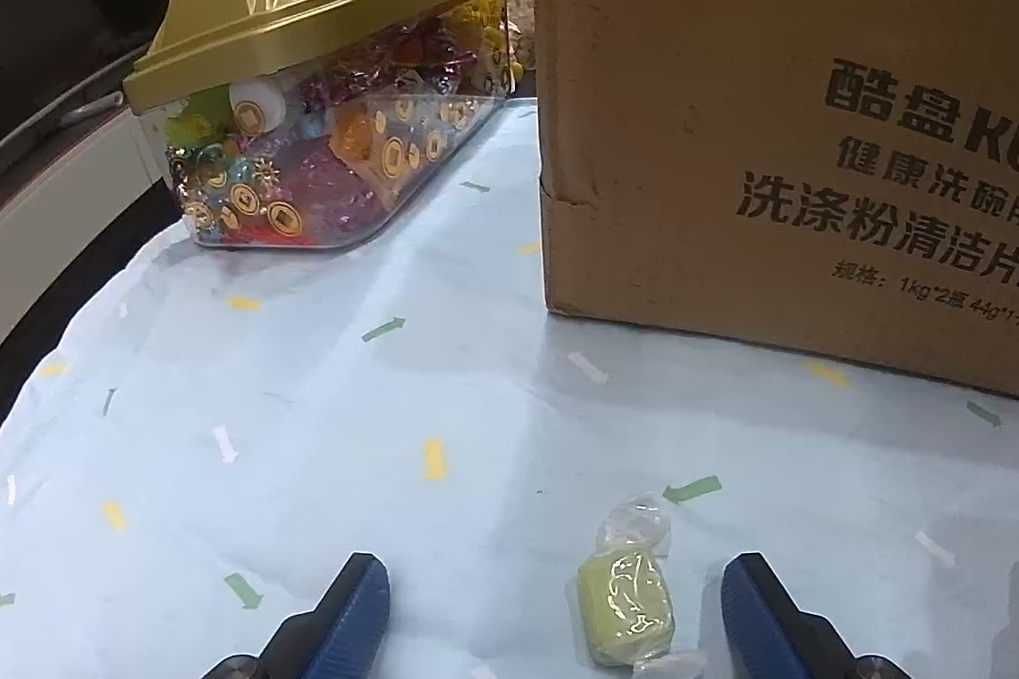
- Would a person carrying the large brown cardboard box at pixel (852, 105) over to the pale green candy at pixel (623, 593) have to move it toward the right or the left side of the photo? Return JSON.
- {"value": "left"}
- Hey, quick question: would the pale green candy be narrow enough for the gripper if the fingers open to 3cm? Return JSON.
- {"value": true}
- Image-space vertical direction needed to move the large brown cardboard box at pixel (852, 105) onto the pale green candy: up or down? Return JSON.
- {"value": "down"}
